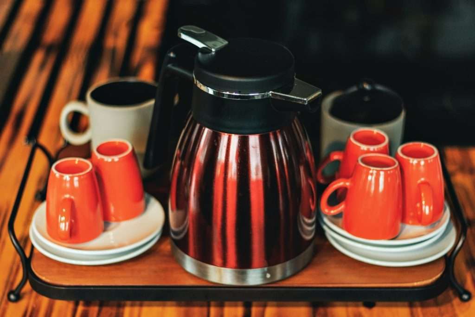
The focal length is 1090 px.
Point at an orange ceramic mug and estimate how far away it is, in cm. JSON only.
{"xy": [369, 198], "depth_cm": 109.0}
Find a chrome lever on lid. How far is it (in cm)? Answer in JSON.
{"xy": [298, 93], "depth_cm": 100.7}
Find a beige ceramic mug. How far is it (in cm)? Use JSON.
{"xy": [114, 114], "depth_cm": 121.6}
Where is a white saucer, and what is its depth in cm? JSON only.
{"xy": [110, 235], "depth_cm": 113.8}
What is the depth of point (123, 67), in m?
1.544
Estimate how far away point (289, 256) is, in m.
1.092
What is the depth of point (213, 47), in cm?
103.9
